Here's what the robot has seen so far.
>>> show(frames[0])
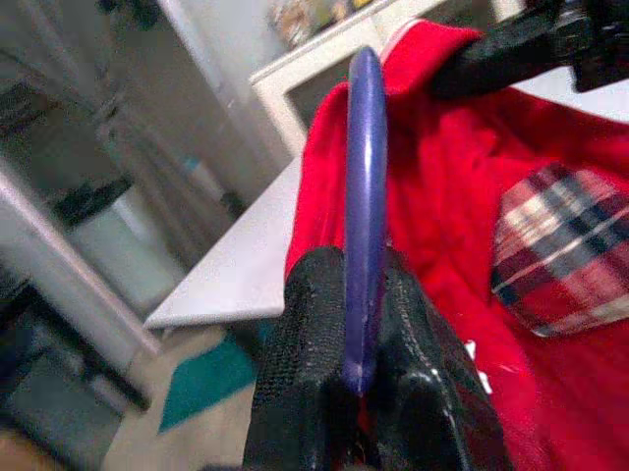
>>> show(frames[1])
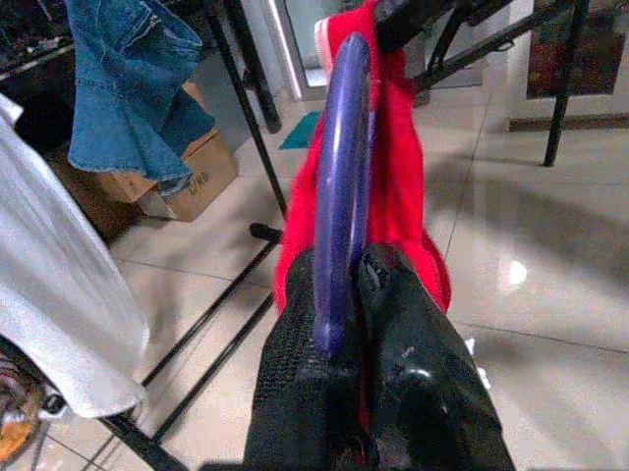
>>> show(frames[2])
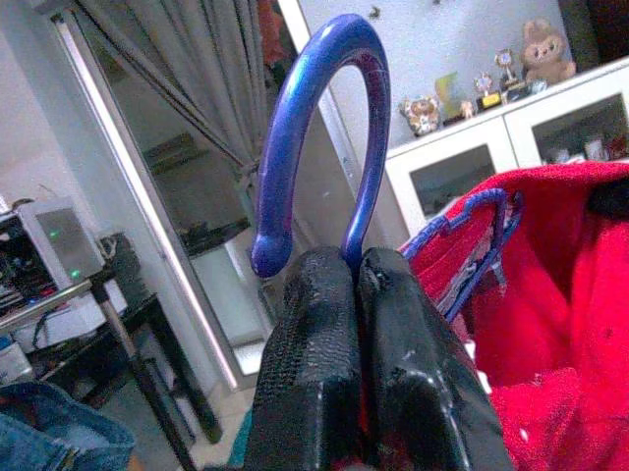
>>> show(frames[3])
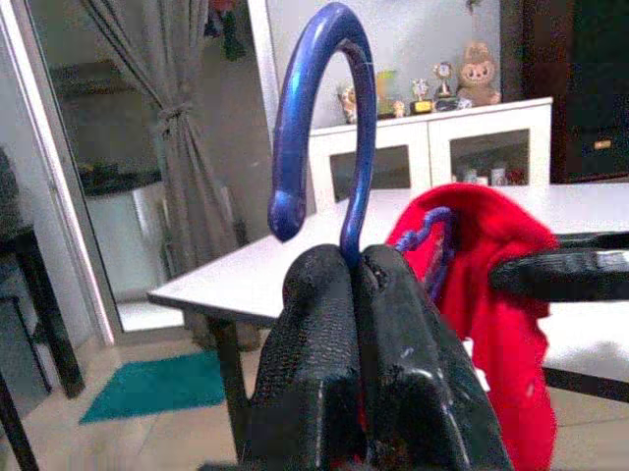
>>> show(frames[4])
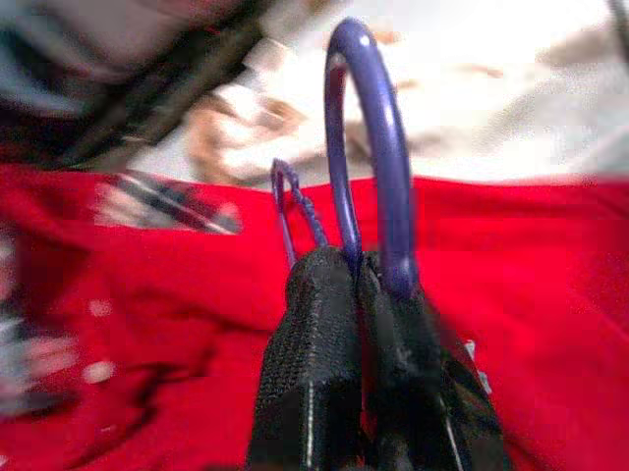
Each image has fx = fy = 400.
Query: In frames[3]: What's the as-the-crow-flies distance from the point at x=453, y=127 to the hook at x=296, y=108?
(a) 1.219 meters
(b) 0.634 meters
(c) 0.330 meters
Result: a
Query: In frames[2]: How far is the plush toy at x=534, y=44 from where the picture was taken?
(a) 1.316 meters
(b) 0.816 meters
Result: a
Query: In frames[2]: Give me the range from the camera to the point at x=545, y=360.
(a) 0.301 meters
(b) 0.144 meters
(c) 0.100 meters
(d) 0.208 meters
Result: d
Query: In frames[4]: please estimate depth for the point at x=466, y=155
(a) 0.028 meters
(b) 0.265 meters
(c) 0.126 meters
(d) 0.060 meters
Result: b
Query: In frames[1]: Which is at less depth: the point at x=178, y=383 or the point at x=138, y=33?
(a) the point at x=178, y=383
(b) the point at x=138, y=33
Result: b
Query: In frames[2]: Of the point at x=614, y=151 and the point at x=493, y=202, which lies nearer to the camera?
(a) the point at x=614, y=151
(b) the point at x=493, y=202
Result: b
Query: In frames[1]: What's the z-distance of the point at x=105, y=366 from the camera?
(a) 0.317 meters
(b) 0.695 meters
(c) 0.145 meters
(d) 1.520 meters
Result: b
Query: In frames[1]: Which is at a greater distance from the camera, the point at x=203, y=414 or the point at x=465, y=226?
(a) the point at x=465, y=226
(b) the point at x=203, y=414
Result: a
